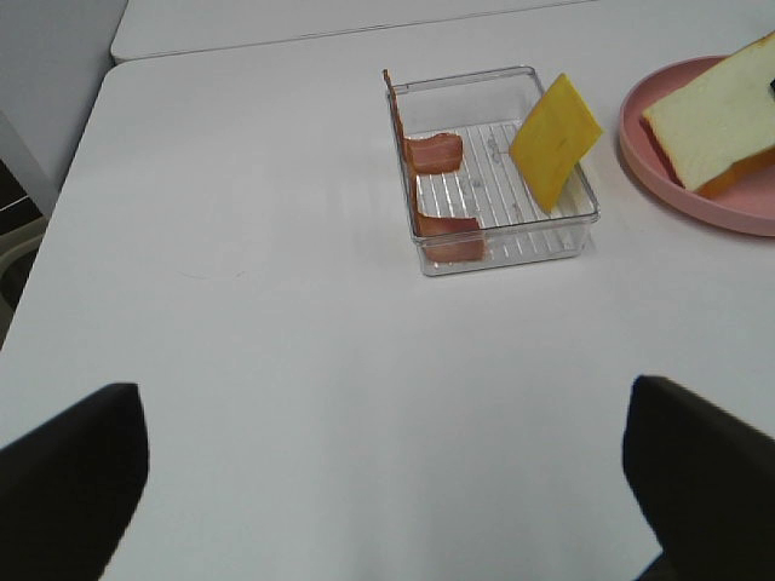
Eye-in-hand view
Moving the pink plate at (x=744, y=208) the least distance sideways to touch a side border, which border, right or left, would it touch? Right.
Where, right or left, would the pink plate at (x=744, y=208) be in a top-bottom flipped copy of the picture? Right.
